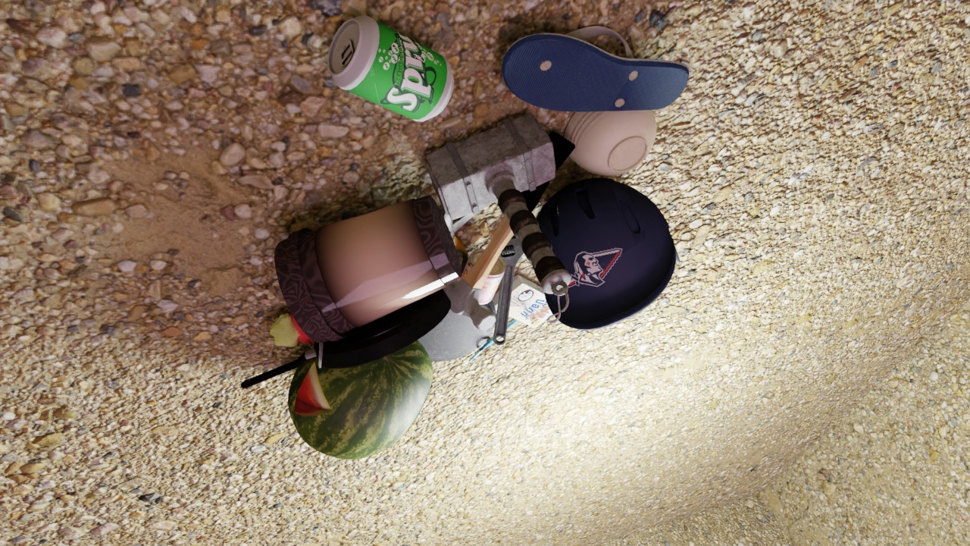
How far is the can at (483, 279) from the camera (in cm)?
120.7
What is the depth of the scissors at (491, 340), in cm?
139.8
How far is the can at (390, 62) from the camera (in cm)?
84.3
